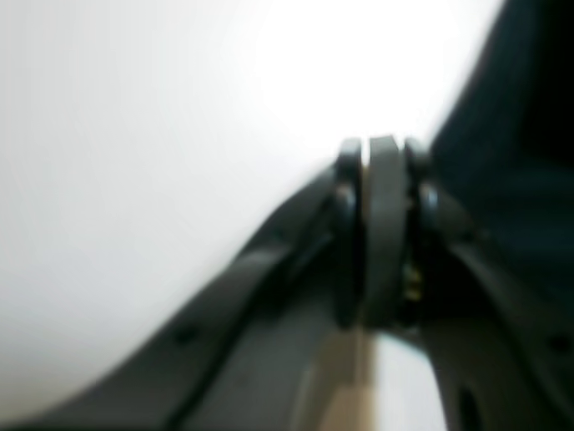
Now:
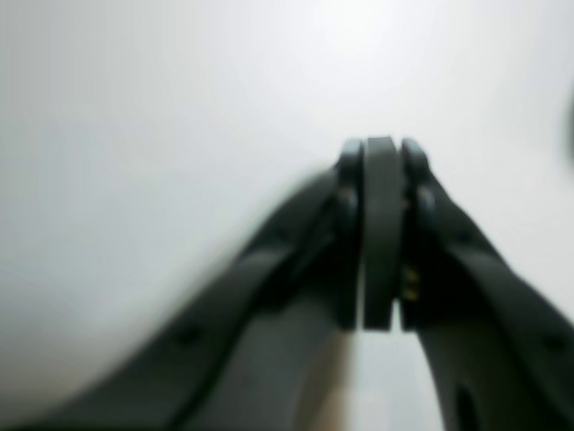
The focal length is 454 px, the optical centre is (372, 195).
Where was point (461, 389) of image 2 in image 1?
on the gripper
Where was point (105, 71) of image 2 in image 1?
[99, 222]
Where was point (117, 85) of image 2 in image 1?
[111, 236]
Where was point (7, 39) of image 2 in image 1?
out of view
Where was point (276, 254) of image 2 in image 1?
on the gripper
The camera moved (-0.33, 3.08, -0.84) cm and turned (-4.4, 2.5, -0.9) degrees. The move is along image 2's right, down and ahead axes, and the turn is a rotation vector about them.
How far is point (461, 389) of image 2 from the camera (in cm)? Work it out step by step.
Match in image 1: it moves with the camera, so can't triangulate
Depth by eye ~ 8.2 cm
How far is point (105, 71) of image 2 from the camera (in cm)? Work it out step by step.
Match in image 1: (99, 222)
Lens distortion: small
Without the rotation = (99, 222) rotated by (4.4, -2.5, 0.9) degrees = (72, 183)
Shift in y = 183 - 71 = 112 px
Pixels from centre = 183 - 195 = -12 px
Depth = (focal length * move down - pixels from centre * move ahead) / shift = (454 * 3.08 - (-12) * (-0.84)) / 112 = (1398.32 - 10.08) / 112 = 1388.24 / 112 = 12.4 cm
